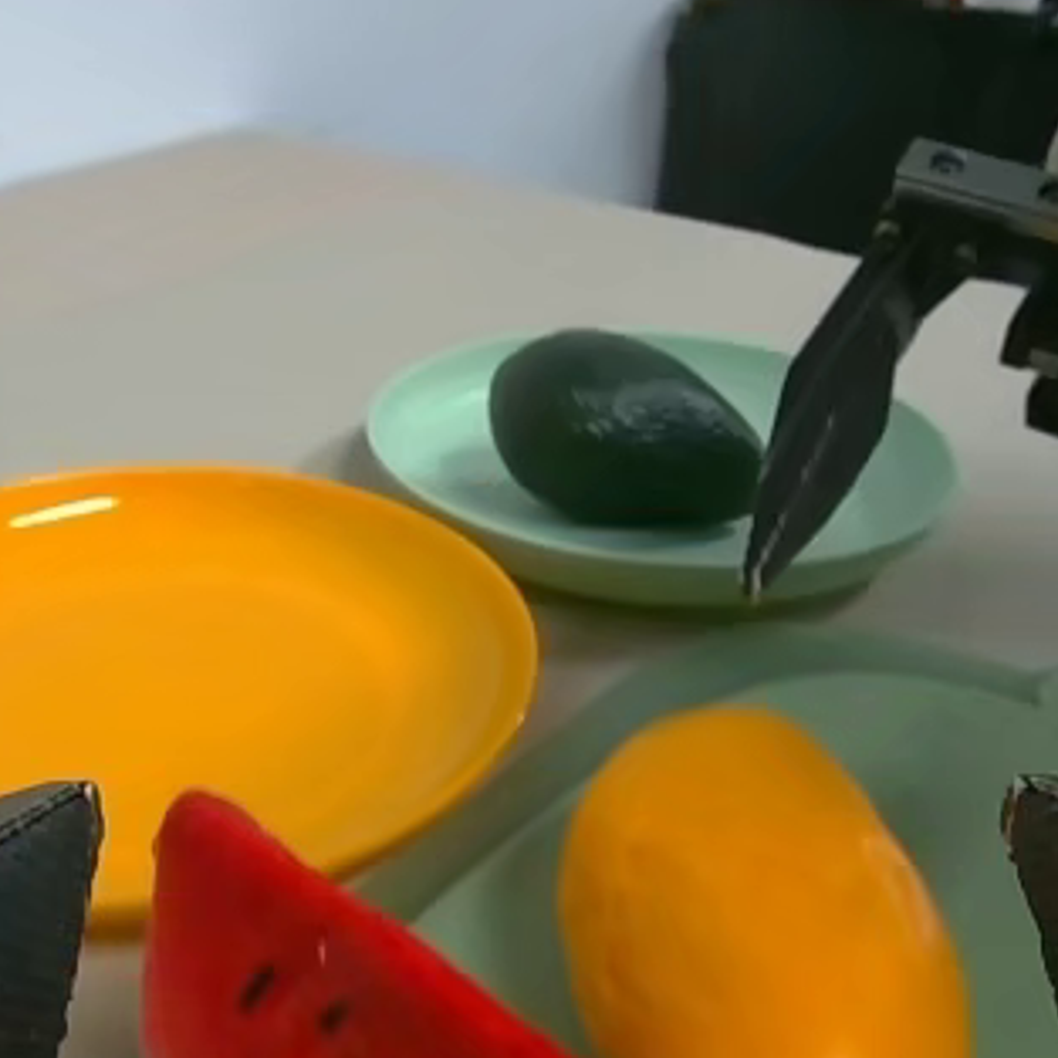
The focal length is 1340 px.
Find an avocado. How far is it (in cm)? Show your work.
Pixel: (606, 424)
Endpoints: (495, 429), (748, 429)
Span in the image = 748 − 495 = 253 px
Real span ≈ 7.6 cm
Distance = focal length × real span ÷ span in the image = 1340 × 7.6 ÷ 253 = 40.3 cm
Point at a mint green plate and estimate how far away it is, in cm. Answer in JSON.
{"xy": [430, 441], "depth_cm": 46.9}
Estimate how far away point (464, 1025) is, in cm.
15.3
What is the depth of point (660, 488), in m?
0.396
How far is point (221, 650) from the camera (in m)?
0.362
